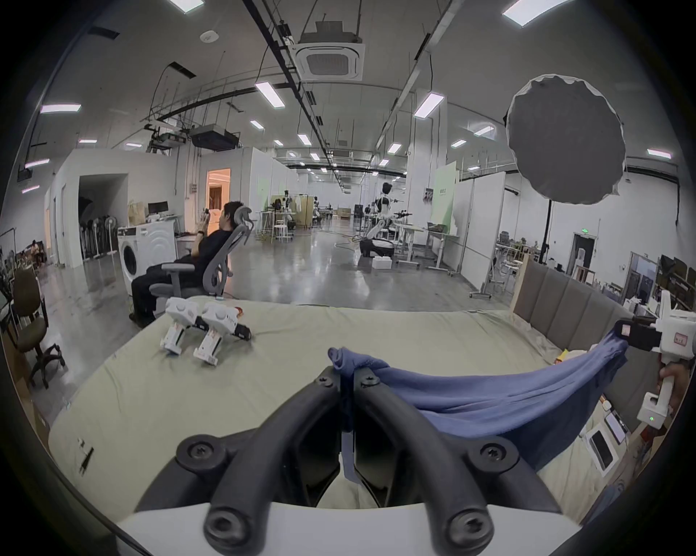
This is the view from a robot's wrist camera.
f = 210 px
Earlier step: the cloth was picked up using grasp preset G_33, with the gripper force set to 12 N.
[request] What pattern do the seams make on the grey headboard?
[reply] Vertical padded panels
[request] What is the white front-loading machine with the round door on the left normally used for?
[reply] It is normally used for washing clothes.
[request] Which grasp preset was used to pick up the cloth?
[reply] G_33
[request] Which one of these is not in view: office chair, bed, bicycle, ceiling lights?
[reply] Bicycle
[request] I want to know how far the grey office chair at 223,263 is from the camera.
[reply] 1.36 m.
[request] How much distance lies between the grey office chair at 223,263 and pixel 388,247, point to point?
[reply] 3.09 m.
